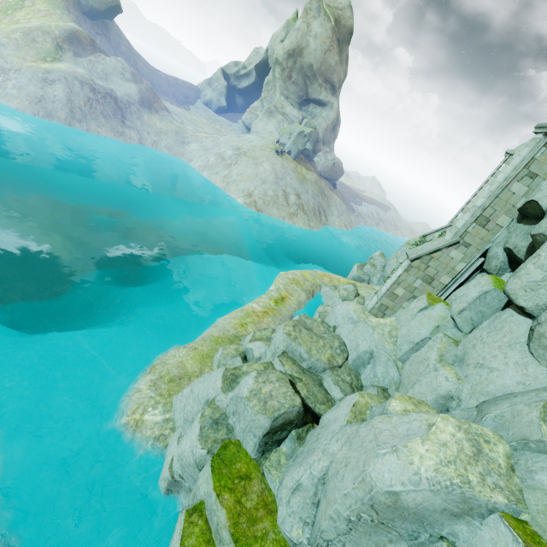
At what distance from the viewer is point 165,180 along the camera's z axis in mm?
35562

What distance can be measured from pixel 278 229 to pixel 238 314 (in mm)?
20829

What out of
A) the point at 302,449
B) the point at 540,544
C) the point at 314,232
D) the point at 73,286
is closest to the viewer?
the point at 540,544

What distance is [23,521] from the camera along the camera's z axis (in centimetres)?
795

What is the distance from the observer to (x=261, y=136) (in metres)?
42.1

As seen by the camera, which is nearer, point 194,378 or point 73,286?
point 194,378

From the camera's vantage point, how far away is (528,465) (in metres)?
5.63

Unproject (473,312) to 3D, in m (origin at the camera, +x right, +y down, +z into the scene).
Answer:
(7.36, 1.43, 10.05)

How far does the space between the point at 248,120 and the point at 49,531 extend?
179 feet

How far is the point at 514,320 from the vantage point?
804 centimetres

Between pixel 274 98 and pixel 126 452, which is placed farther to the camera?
pixel 274 98

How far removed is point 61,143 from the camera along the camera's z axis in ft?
95.6

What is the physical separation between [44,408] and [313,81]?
54.0 meters

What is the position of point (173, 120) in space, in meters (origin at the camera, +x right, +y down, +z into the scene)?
(-15.76, -24.14, 43.28)

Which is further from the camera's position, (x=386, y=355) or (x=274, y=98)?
(x=274, y=98)

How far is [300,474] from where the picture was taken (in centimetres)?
749

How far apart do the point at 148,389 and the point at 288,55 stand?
52107 mm

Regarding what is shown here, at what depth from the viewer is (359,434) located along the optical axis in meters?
6.73

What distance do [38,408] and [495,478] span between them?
545 inches

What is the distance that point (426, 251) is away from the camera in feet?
41.3

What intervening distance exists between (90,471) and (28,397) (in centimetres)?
363

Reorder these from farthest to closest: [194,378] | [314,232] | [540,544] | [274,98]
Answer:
1. [274,98]
2. [314,232]
3. [194,378]
4. [540,544]

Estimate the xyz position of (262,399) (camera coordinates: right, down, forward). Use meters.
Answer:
(-0.34, 3.98, 8.62)
